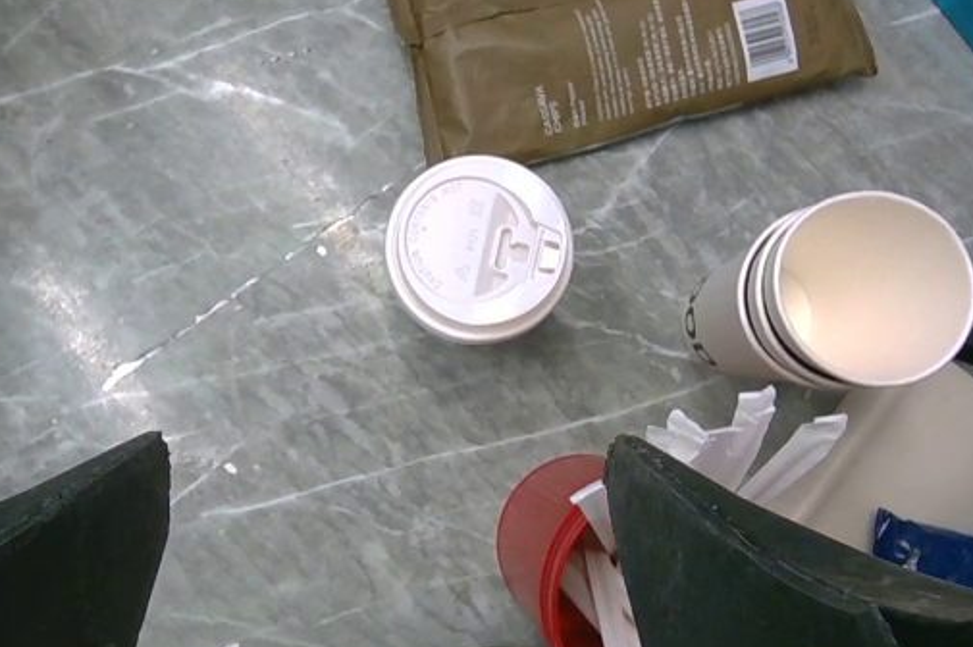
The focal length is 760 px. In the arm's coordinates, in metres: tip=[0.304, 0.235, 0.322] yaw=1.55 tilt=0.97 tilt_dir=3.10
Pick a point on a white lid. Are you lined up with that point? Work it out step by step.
White lid: pixel (480, 230)
Spot straight below the gripper: (396, 437)
Error right in the image ~ 0.040 m
Error up in the image ~ 0.097 m
Image right, in the arm's axes = (cos(yaw), sin(yaw)) = (cos(1.55), sin(1.55)) = (0.021, 1.000)
Image up, in the arm's axes = (-sin(yaw), cos(yaw)) = (-1.000, 0.021)
Move = error right * image right + error up * image up = 0.040 * (0.021, 1.000) + 0.097 * (-1.000, 0.021) = (-0.096, 0.042) m
Target = tip + move = (0.304, 0.235) + (-0.096, 0.042) = (0.208, 0.277) m
Distance to move = sqrt((-0.096)**2 + 0.042**2) = 0.105 m
Lined up (within 0.02 m)? 0.105 >= 0.02, so no
